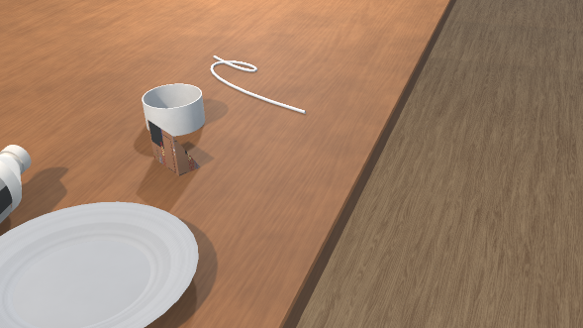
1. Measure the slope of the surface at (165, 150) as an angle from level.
90°
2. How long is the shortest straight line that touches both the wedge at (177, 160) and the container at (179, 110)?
3.4 centimetres
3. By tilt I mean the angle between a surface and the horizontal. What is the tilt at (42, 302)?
0°
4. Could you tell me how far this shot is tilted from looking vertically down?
59°
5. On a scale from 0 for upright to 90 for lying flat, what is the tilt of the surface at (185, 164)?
0°
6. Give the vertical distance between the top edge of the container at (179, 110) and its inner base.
3.3 centimetres
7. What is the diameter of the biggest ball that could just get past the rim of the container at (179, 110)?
7.0 centimetres
